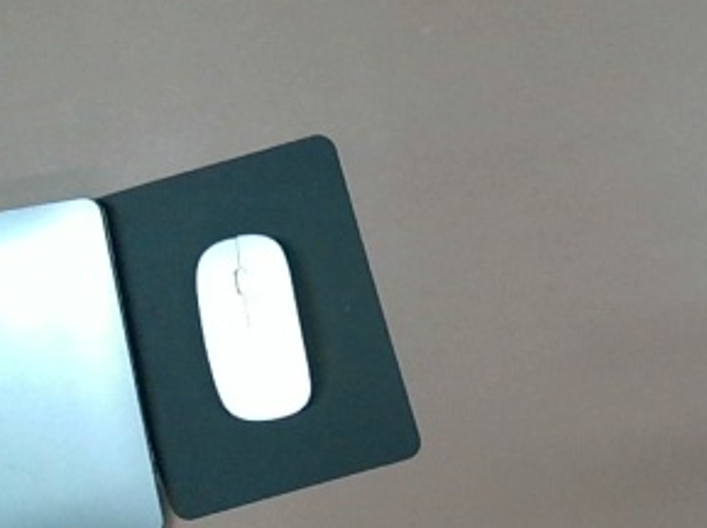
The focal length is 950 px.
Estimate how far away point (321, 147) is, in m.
0.577
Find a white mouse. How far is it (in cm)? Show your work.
Pixel: (250, 326)
Endpoints: (233, 237), (270, 419)
Apparent size = √((270 - 233)² + (419 - 237)²) = 186 px
Physical size ≈ 11.2 cm
Distance = focal length × physical size / apparent size = 950 × 11.2 / 186 = 57.2 cm
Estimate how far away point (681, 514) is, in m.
0.610
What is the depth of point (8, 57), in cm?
56.4
